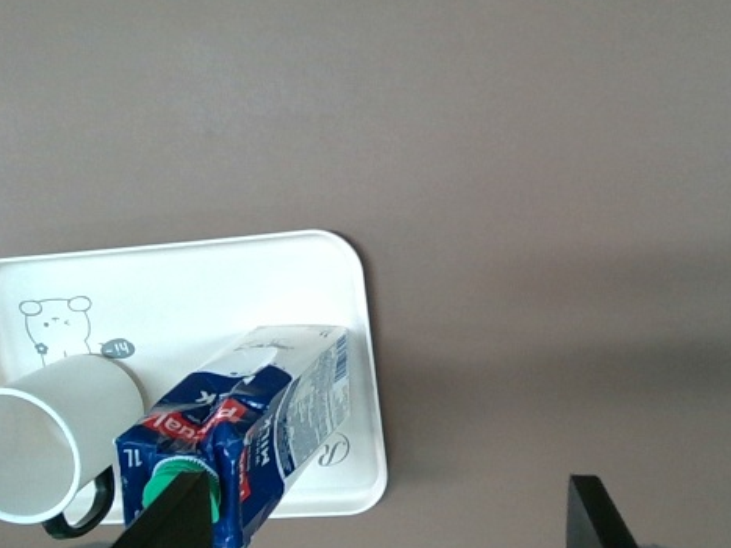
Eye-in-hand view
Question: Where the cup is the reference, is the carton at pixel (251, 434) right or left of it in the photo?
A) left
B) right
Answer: B)

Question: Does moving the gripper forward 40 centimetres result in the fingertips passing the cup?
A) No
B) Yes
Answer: B)

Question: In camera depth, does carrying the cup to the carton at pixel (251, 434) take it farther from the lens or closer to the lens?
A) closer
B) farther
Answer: A)

